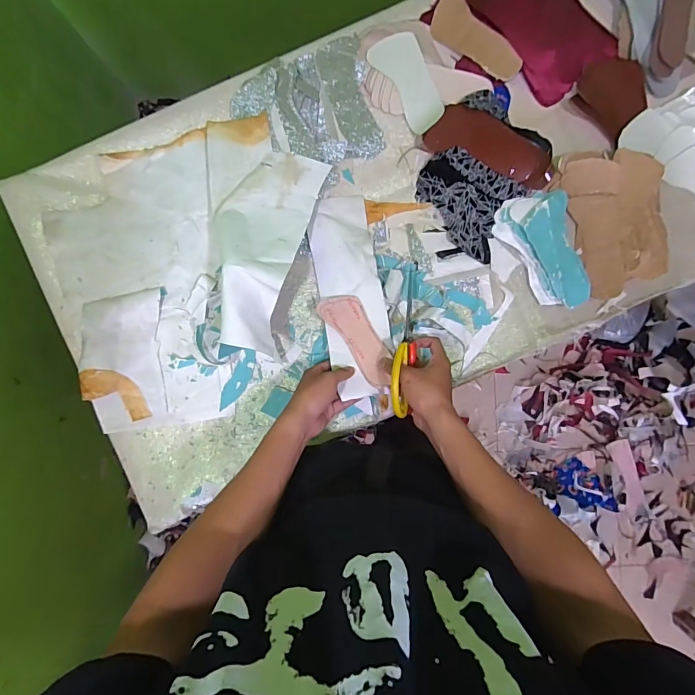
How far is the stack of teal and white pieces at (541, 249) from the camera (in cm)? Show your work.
Edge pixels: (537, 192), (568, 308)
Real size across the line of sight ≈ 18.9 cm
Size in pixels = √((568 - 537)² + (308 - 192)²) = 120 px
Focal length ≈ 400 px
Distance = focal length · real size / size in pixels = 400 · 18.9 / 120 = 63.0 cm
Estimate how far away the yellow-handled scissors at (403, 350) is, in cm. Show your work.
Edge pixels: (415, 266), (392, 408)
Real size across the line of sight ≈ 21.2 cm
Size in pixels = √((415 - 392)² + (408 - 266)²) = 144 px
Distance = focal length · real size / size in pixels = 400 · 21.2 / 144 = 58.9 cm
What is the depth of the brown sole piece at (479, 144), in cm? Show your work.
Edge pixels: (423, 133), (549, 180)
Real size across the line of sight ≈ 20.5 cm
Size in pixels = √((549 - 423)² + (180 - 133)²) = 134 px
Distance = focal length · real size / size in pixels = 400 · 20.5 / 134 = 61.2 cm
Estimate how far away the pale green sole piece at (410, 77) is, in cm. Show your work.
Edge pixels: (384, 37), (437, 121)
Real size across the line of sight ≈ 15.5 cm
Size in pixels = √((437 - 384)² + (121 - 37)²) = 99 px
Distance = focal length · real size / size in pixels = 400 · 15.5 / 99 = 62.6 cm
